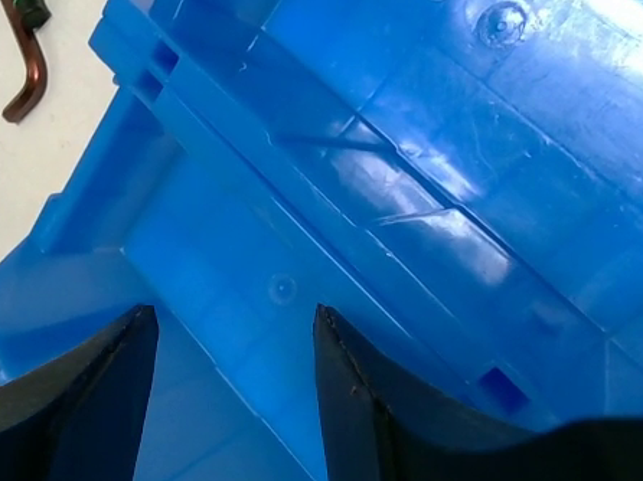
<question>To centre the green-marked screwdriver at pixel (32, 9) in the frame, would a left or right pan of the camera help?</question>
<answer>left</answer>
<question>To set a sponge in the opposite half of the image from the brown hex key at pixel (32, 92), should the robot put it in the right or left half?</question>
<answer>right</answer>
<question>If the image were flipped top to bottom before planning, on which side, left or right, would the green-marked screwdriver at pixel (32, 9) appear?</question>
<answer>left</answer>
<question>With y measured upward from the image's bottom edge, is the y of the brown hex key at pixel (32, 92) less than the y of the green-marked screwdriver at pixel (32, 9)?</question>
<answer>yes</answer>
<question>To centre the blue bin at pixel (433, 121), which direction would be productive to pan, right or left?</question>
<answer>right</answer>
